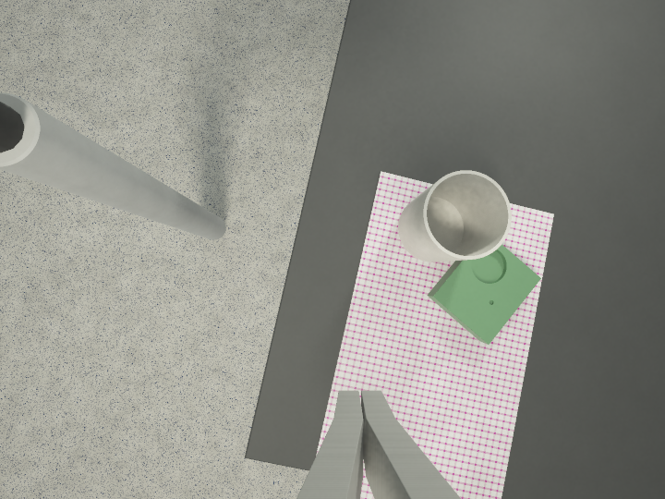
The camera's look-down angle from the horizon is 85 deg.
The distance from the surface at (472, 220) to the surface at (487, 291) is 88 mm.
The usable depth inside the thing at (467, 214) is 103 mm.
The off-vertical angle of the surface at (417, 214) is 0 deg.
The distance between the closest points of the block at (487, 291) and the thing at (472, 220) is 6 mm.
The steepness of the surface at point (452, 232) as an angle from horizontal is 0 deg.
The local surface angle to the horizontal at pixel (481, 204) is 90 deg.
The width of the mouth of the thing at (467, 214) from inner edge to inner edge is 82 mm.
